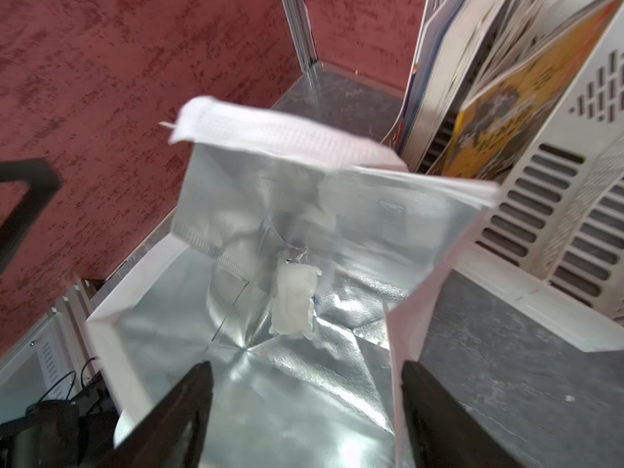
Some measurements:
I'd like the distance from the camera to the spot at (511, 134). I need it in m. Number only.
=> 0.311
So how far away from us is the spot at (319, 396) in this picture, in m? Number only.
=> 0.346
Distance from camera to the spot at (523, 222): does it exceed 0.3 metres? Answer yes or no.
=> Yes.
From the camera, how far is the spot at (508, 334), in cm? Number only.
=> 34.2
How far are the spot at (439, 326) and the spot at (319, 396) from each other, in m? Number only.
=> 0.182
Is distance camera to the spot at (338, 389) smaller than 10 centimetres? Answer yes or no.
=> No.
